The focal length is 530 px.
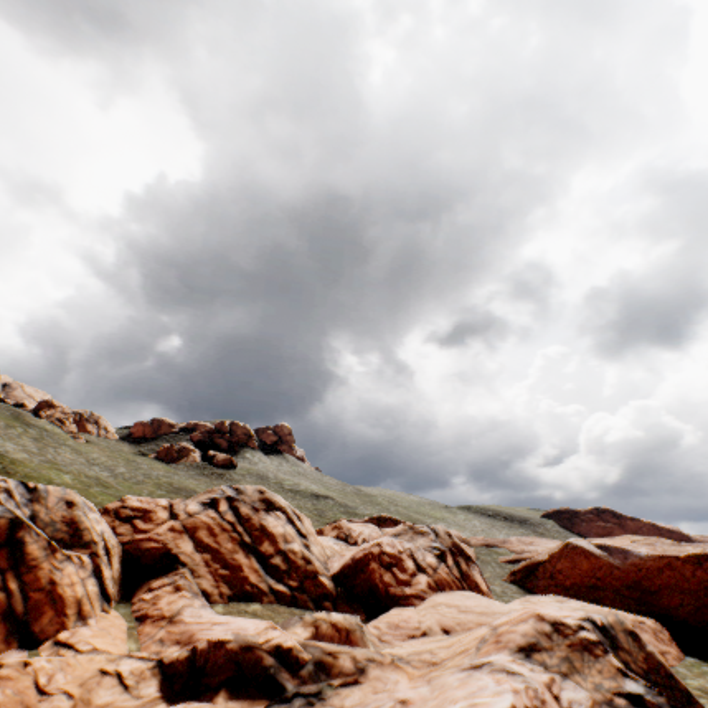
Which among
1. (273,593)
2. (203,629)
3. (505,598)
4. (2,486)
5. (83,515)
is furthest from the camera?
(505,598)

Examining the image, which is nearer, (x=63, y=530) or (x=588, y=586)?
(x=63, y=530)

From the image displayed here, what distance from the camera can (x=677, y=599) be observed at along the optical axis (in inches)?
1761

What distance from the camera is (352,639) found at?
26306 mm

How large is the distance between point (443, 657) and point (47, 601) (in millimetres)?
17804

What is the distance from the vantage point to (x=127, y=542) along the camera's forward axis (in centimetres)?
3284

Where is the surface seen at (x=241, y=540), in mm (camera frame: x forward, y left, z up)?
(35297, 7632, -12995)

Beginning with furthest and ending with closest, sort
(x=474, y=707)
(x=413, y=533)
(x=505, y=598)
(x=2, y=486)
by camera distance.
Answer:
(x=505, y=598) → (x=413, y=533) → (x=2, y=486) → (x=474, y=707)

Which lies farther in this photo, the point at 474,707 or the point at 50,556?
the point at 50,556

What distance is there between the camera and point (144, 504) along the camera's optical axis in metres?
36.6

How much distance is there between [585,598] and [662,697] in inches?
1389

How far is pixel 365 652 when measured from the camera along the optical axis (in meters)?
21.5

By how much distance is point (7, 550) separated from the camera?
23243 millimetres

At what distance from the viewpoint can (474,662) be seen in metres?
18.4

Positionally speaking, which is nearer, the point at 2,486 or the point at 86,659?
the point at 86,659

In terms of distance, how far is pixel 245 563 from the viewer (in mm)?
33994

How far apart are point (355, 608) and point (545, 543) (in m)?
45.5

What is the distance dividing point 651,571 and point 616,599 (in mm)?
4337

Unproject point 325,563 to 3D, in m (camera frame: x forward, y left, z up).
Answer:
(38.95, 2.09, -16.20)

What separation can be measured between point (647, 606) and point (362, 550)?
29036 mm

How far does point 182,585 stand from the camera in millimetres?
29335

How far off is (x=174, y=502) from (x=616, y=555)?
1547 inches

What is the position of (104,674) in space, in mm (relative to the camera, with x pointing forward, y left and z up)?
(19769, 9689, -12596)
